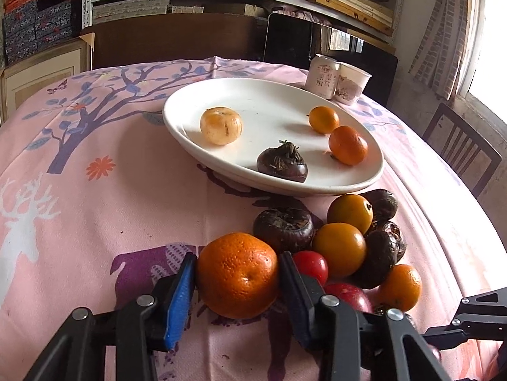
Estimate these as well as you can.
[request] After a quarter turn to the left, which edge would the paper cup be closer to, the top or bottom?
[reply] Top.
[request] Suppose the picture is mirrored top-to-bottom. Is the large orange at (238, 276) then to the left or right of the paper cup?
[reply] Left.
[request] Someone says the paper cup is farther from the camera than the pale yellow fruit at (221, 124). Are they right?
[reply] Yes.
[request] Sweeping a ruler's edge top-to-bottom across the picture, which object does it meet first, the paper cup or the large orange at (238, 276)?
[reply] The paper cup.
